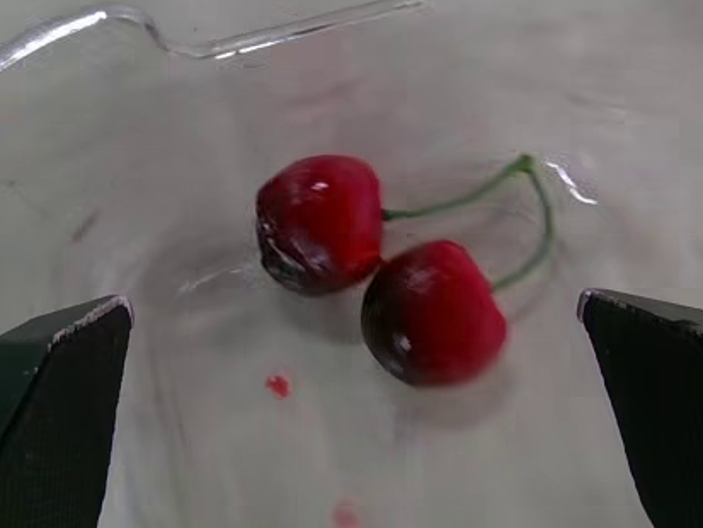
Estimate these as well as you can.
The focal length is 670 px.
is the green stem at x=525, y=166 further away than 9.7 cm from cam
(Y/N) Y
How far does the point at x=474, y=179 lie from the point of view of this shot? Roughly is fine. 17 cm
How much more remote from the camera is the point at x=310, y=111 than the point at x=65, y=522? Roughly is fine. 10 cm
What depth does the camera see the point at x=26, y=367 at? Roughly is fine. 7 cm
What is the Euclidean distance between the point at x=310, y=111 and the green stem at x=525, y=166? Roughly is fine. 6 cm
